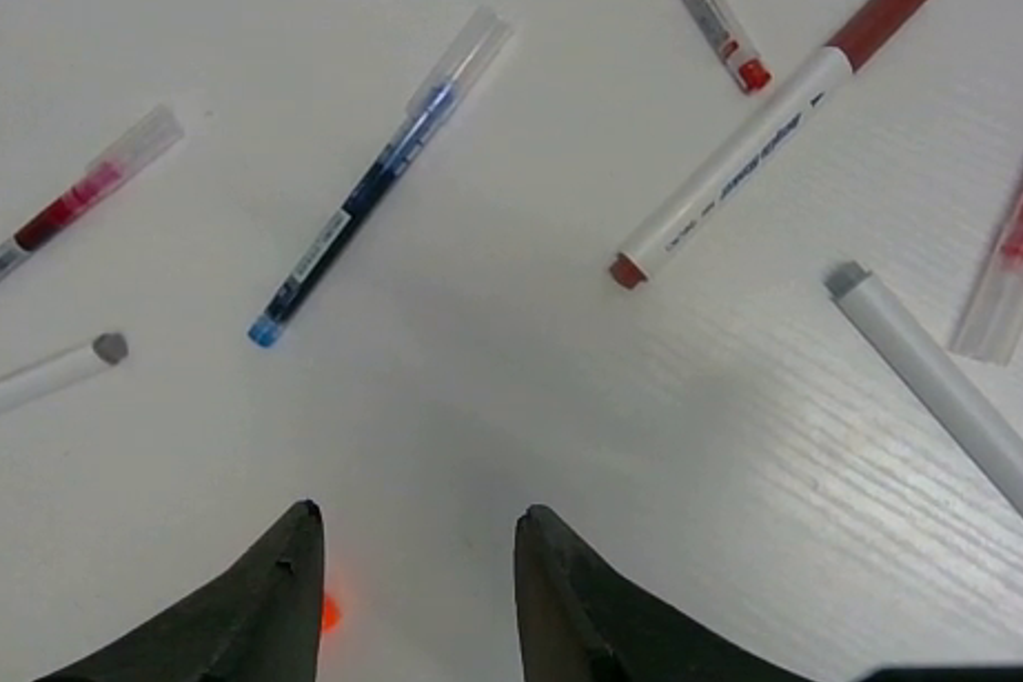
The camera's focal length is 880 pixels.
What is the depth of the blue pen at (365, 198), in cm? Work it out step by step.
True size ≈ 14.1 cm
Edge pixels: (259, 345), (497, 18)
Apparent size = sqrt((497 - 259)^2 + (345 - 18)^2) = 404 px
Depth = focal length * true size / apparent size = 880 * 14.1 / 404 = 30.7 cm
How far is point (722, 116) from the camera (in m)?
0.275
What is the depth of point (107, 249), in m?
0.344
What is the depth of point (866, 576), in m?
0.259
